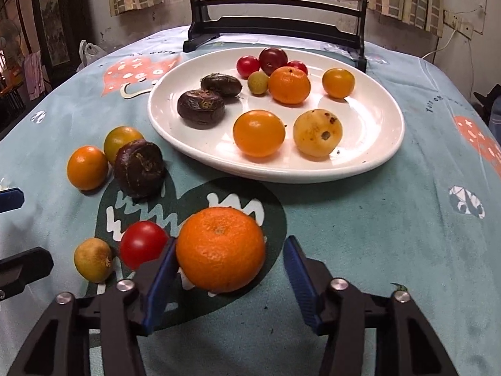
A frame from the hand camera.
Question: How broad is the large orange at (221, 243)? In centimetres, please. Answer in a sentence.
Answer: I'd estimate 4.4 cm.

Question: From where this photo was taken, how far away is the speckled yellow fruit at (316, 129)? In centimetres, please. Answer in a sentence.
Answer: The depth is 14.7 cm.

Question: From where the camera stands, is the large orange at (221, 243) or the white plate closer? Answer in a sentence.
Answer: That's the large orange.

